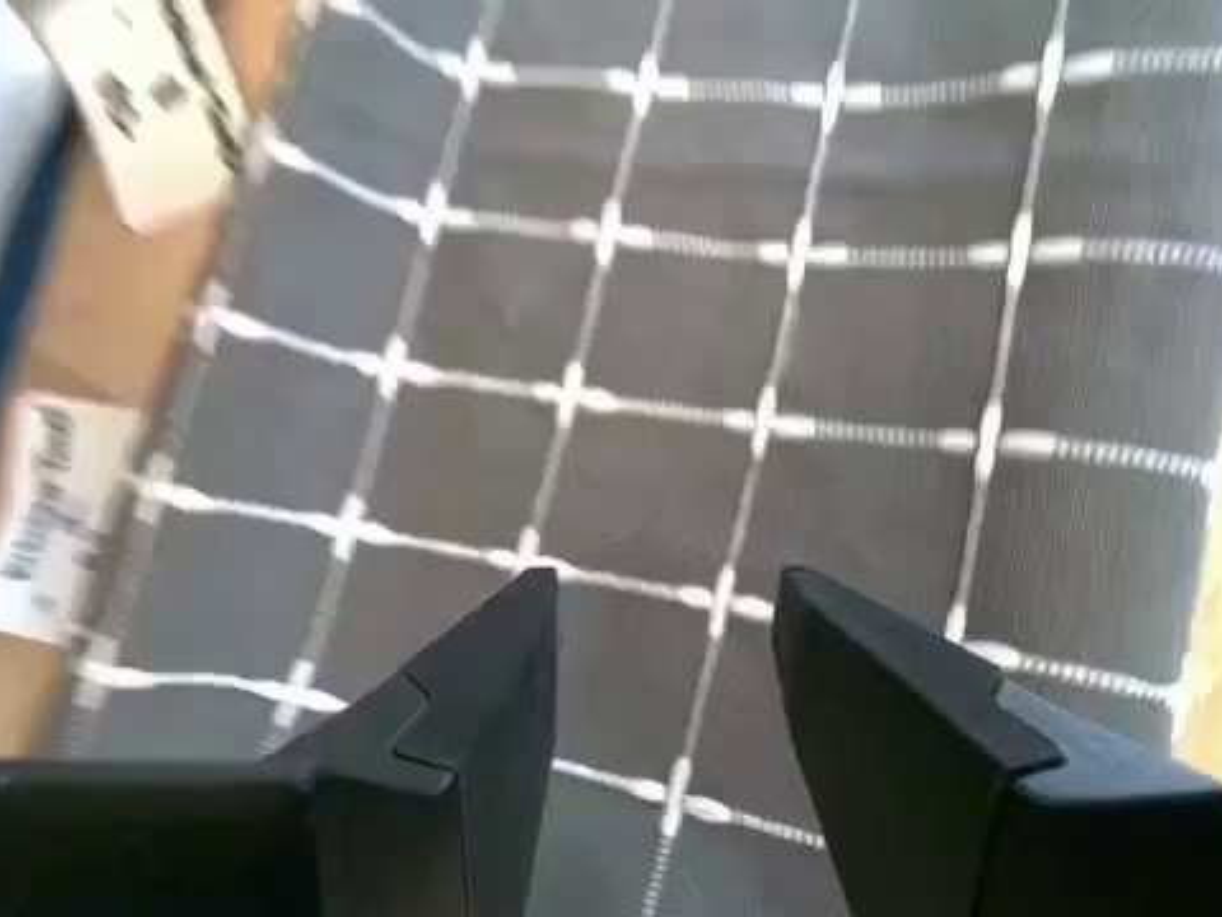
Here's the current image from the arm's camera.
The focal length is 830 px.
What's the distance from my viewpoint to the cloth seen at (721, 289)? The depth is 15.9 cm.
How long is the small white label seen at (77, 434), measured along its longest visible side? Around 5.0 cm, longest side.
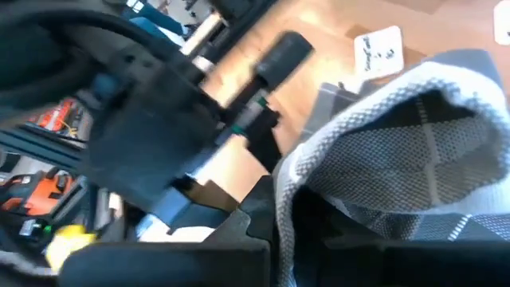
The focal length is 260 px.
What's the distance from my viewpoint to the small white label seen at (378, 45)? The depth is 21.7 cm.
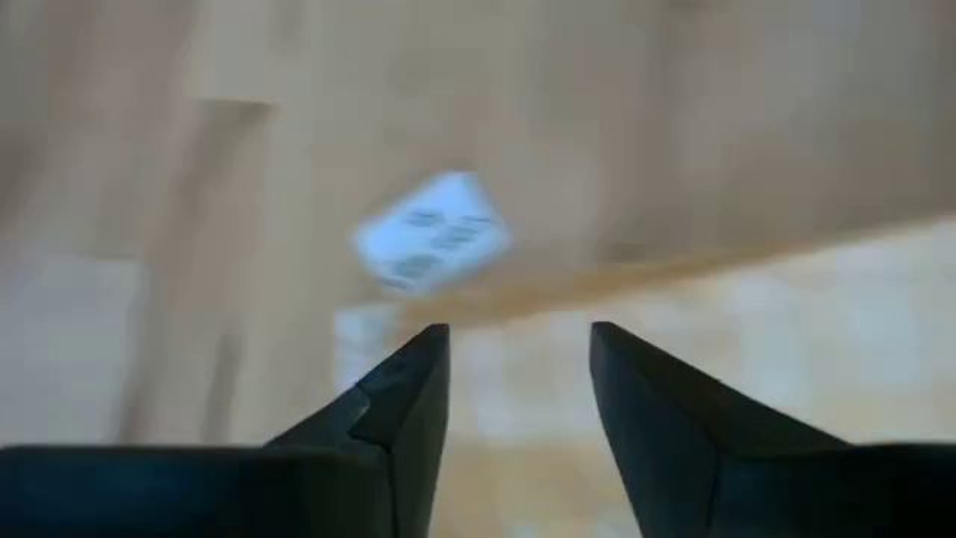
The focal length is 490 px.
What's the distance from my viewpoint to the small white label seen at (439, 236)? The depth is 18.8 cm.
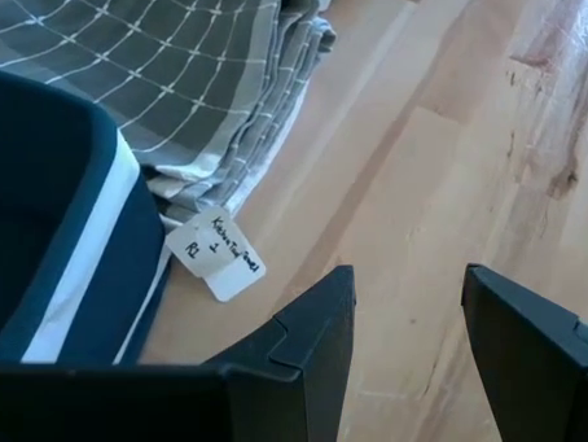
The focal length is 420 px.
What's the distance from my viewpoint to the small white label seen at (209, 245)? The depth is 26.2 cm.
